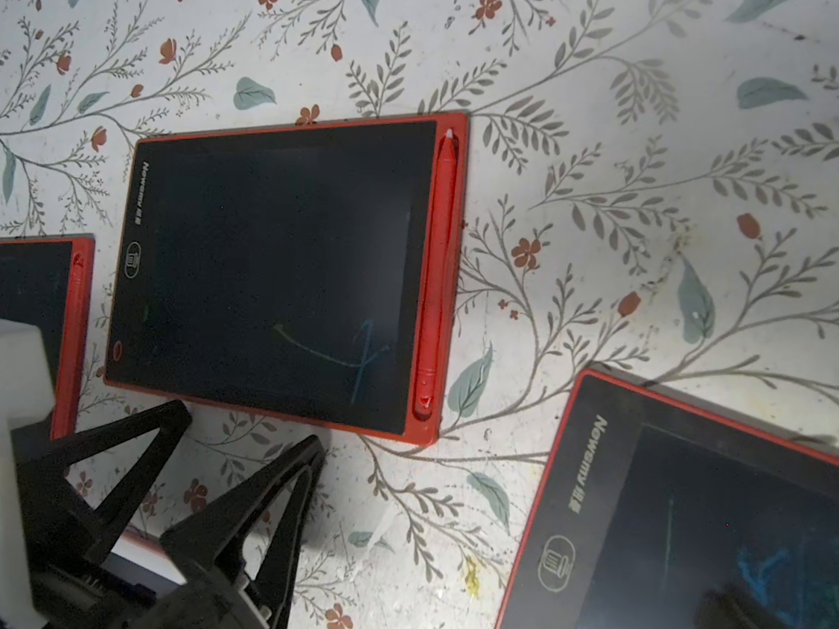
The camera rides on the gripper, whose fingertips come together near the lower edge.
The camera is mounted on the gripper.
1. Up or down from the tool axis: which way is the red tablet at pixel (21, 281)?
down
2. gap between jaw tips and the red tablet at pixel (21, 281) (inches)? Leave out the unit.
15.7
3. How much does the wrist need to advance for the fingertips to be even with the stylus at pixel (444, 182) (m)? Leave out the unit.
0.174
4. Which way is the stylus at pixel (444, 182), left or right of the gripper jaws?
left
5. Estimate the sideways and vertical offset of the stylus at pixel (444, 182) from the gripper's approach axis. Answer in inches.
left by 0.5 / up by 1.6
